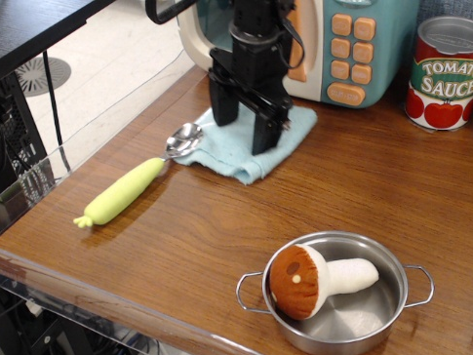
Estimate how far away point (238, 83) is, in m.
0.516
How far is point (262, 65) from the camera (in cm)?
50.2
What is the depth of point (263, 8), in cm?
45.9
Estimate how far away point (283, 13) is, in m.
0.473
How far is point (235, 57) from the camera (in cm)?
50.5
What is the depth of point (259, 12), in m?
0.462
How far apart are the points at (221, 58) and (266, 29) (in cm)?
7.4
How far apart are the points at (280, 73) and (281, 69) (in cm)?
0.4
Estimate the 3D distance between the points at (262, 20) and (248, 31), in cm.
1.8
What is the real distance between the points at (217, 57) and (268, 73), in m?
0.054
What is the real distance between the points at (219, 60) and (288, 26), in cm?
7.1
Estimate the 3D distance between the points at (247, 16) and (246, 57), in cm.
3.6
